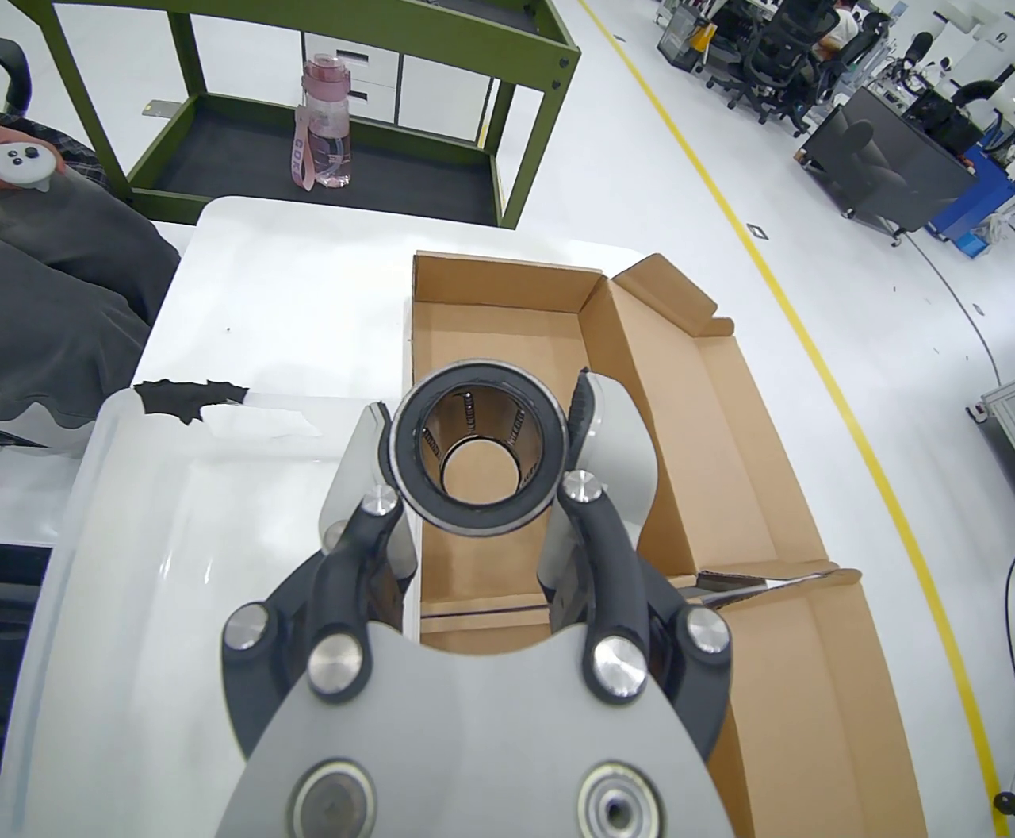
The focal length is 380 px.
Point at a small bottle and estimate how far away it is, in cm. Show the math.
Location: (326, 74)
Opposite edges: (309, 121), (349, 121)
Size in the image = 349 − 309 = 40 px
True size ≈ 7.0 cm
Distance = focal length × true size / size in the image = 380 × 7.0 / 40 = 66.5 cm
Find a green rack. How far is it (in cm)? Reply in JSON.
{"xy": [220, 147], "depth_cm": 73.7}
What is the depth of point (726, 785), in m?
0.234
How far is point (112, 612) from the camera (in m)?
0.236
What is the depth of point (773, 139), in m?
3.023
